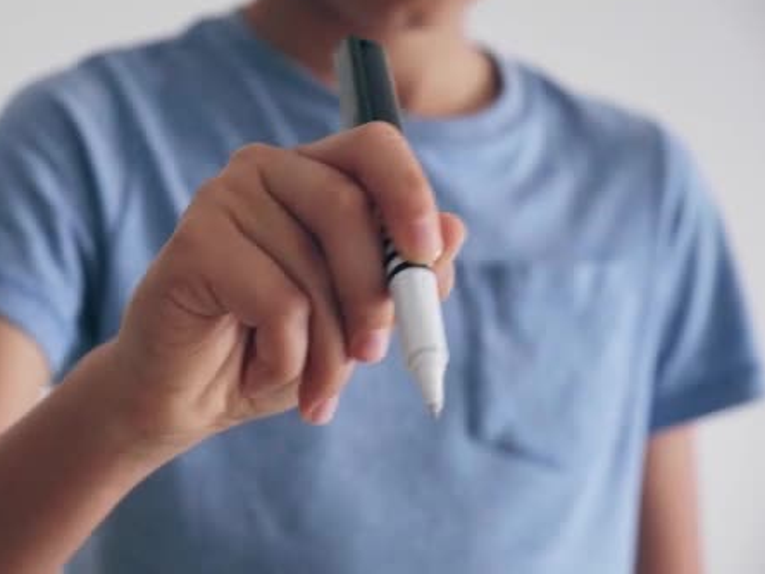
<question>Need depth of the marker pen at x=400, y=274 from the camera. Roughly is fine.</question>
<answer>Approx. 42 cm</answer>
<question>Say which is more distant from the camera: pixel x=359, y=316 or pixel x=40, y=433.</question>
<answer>Pixel x=40, y=433</answer>
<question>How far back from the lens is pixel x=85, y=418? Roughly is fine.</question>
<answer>Approx. 49 cm</answer>
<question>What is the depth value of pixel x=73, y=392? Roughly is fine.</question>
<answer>Approx. 49 cm</answer>
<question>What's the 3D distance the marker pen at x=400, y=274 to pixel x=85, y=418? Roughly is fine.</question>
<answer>Approx. 14 cm</answer>
